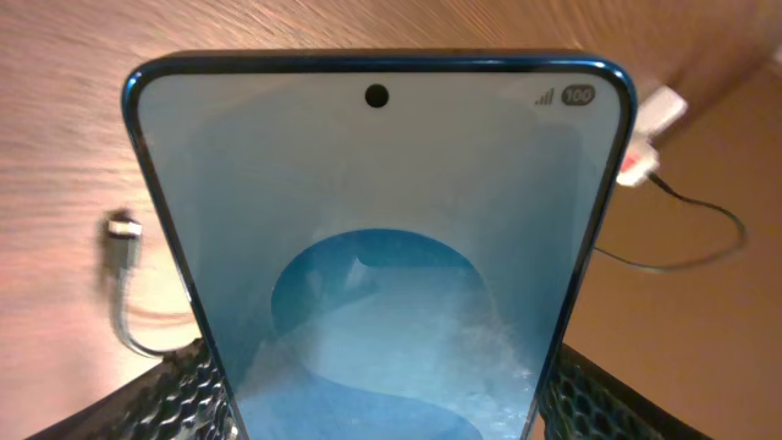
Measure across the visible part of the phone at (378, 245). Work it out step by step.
Real size ≈ 7.8 cm
Endpoints: (170, 245), (593, 245)
Size in the image = 593 - 170 = 423 px
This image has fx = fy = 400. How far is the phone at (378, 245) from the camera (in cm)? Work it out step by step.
Distance from the camera = focal length * real size / size in the image = 400 * 7.8 / 423 = 7.4 cm
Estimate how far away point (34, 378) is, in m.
0.21
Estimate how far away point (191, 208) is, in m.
0.07
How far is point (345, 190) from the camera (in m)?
0.07
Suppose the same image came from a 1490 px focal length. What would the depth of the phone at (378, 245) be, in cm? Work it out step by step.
Distance from the camera = focal length * real size / size in the image = 1490 * 7.8 / 423 = 27.5 cm
